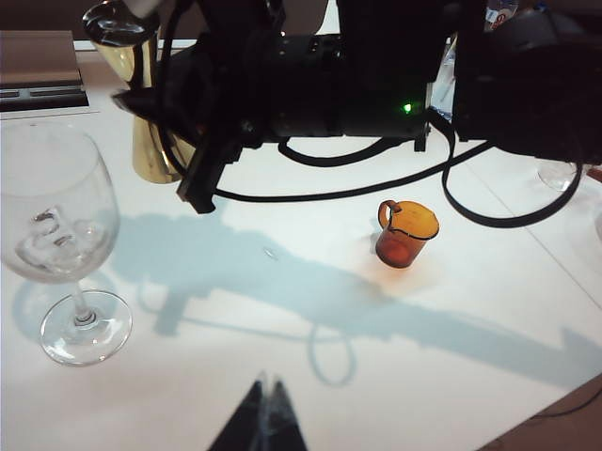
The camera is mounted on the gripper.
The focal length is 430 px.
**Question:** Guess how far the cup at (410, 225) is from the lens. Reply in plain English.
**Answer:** Measured from the camera, the cup at (410, 225) is 49.1 centimetres away.

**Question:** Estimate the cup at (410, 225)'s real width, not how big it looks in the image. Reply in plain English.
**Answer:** The span of the cup at (410, 225) from edge to edge is 5.7 centimetres.

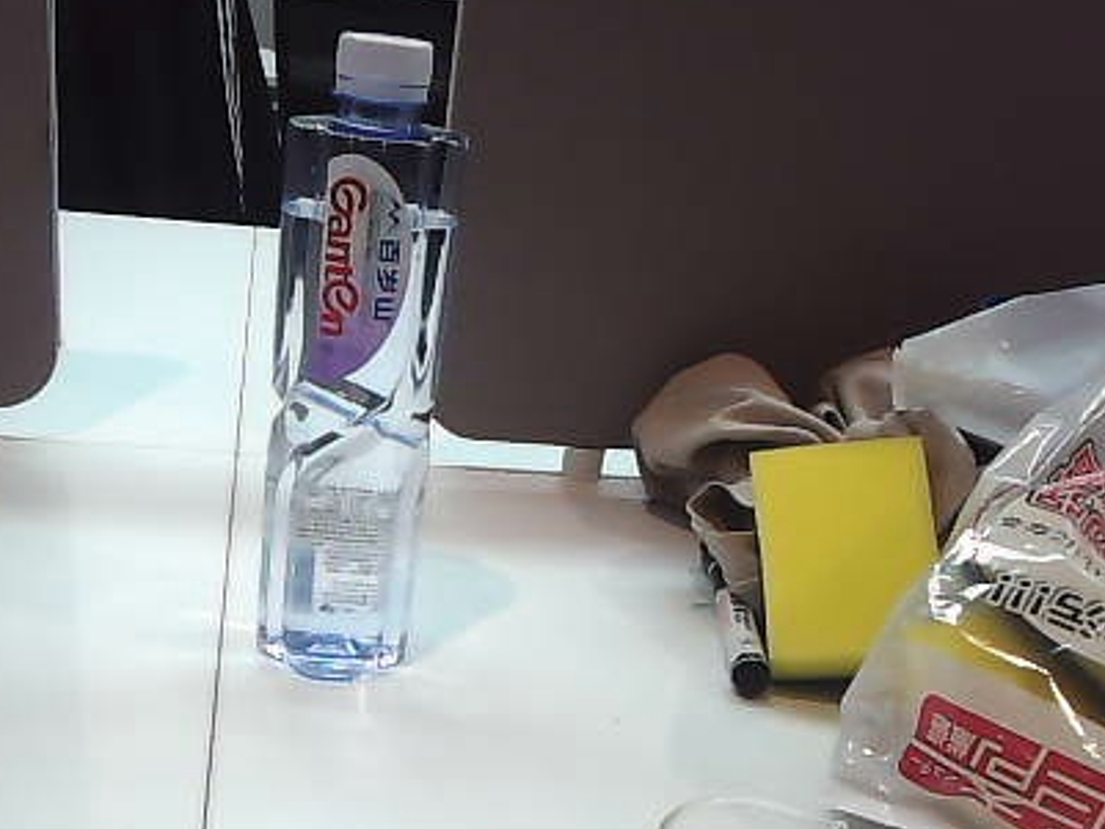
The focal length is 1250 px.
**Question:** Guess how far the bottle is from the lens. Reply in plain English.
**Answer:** Measured from the camera, the bottle is 41.0 centimetres away.

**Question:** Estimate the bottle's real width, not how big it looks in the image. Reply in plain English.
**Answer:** The span of the bottle from edge to edge is 5.7 centimetres.

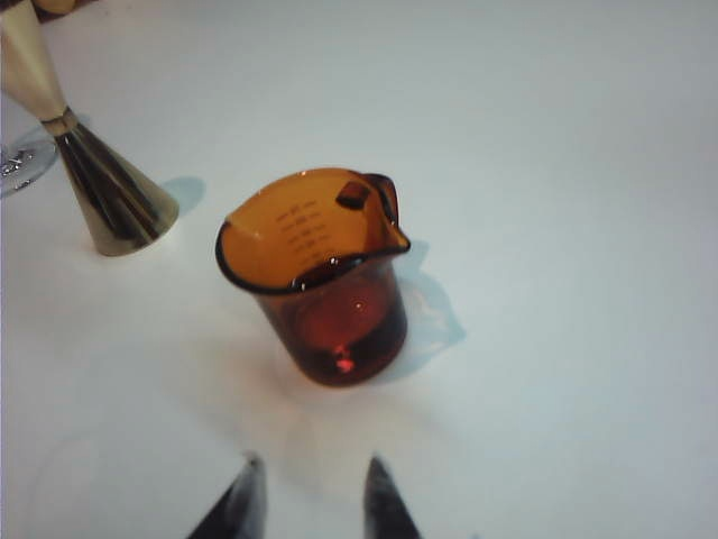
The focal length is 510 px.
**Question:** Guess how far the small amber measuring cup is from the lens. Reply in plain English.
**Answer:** Measured from the camera, the small amber measuring cup is 20.3 centimetres away.

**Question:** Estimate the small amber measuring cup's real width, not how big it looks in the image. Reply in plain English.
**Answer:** The span of the small amber measuring cup from edge to edge is 5.5 centimetres.

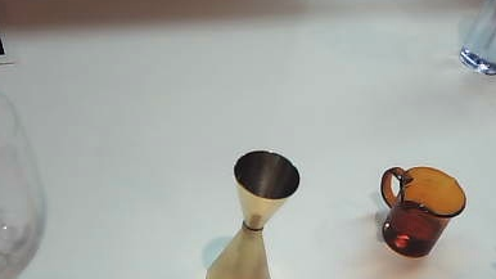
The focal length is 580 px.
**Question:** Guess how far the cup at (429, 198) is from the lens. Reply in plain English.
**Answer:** Measured from the camera, the cup at (429, 198) is 49.5 centimetres away.

